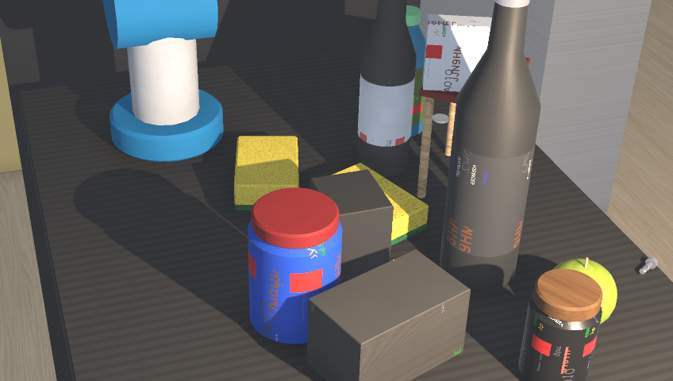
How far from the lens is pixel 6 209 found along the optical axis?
2335 millimetres

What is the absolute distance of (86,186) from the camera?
112.7cm

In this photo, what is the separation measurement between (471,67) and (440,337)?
29.4cm

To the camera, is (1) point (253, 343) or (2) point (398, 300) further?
(1) point (253, 343)

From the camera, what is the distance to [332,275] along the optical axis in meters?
0.89

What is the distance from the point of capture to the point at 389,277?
889 millimetres

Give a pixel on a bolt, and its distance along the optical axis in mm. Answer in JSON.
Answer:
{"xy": [648, 265], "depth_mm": 1022}

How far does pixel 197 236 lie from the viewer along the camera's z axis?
105.6 centimetres

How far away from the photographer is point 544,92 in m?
2.14

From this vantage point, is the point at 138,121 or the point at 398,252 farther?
the point at 138,121

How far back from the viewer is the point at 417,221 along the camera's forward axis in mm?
1060

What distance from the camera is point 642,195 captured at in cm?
245.8

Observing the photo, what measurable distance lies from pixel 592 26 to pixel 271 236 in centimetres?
141.2

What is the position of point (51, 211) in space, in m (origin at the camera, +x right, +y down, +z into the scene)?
(-0.303, 0.022, 1.086)

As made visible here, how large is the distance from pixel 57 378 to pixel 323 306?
3.130 feet

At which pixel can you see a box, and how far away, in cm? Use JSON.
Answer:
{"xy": [388, 322], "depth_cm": 83.8}

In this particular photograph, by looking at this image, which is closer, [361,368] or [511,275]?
[361,368]

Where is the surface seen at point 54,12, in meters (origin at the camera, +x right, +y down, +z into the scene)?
(-0.371, -0.234, 1.345)

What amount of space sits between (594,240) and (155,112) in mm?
506
